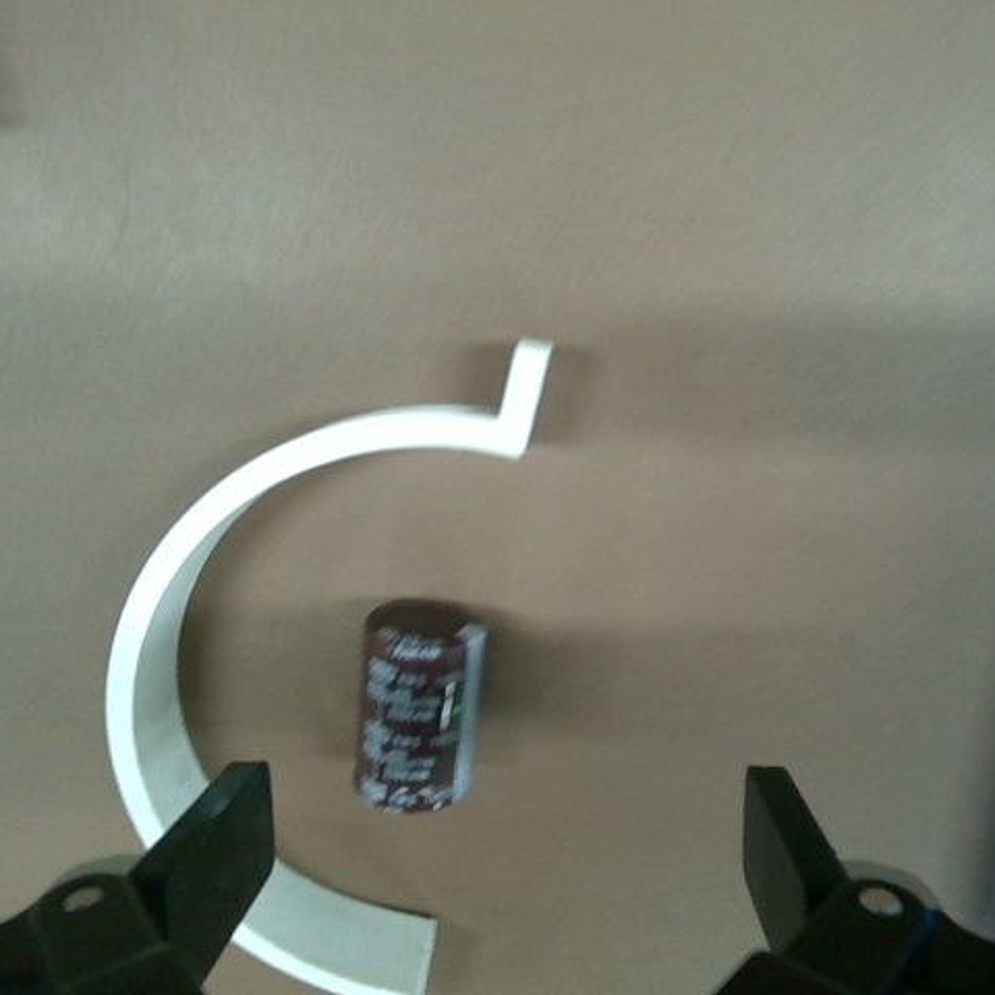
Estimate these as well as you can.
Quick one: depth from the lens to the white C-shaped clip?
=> 19.3 cm
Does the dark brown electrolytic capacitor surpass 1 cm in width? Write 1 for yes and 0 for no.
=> 1
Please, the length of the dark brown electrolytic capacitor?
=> 5.2 cm
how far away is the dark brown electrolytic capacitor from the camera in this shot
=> 19.1 cm
